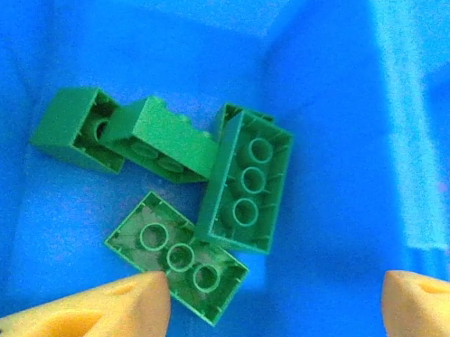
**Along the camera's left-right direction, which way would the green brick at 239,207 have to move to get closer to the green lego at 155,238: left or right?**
left

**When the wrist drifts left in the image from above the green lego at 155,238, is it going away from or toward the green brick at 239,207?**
away from

